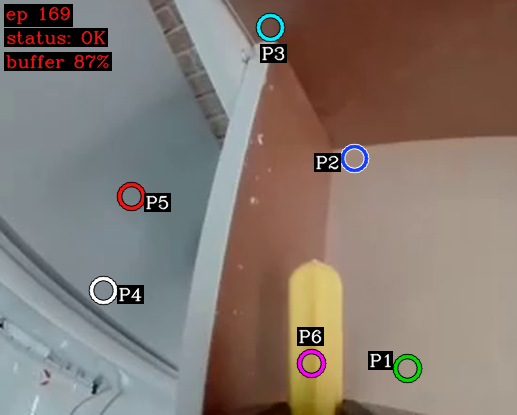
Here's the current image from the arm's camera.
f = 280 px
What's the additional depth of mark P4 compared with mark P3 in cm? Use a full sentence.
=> The depth gap between mark P3 and the farther mark P4 is 30.6 centimeters.
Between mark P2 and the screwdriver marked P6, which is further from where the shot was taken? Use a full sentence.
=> In this photo, of the screwdriver marked P6 and mark P2, the more distant one is mark P2.
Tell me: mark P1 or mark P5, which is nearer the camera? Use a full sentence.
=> In this photo, of mark P1 and mark P5, the one closer to the camera is mark P1.
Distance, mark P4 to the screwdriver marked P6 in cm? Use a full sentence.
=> The straight-line distance between mark P4 and the screwdriver marked P6 is 44.8 centimeters.
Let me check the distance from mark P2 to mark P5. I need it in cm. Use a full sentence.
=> The distance separating mark P2 and mark P5 is roughly 44.4 centimeters.
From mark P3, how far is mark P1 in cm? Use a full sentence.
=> As the crow flies, mark P3 to mark P1 is 19.0 centimeters.
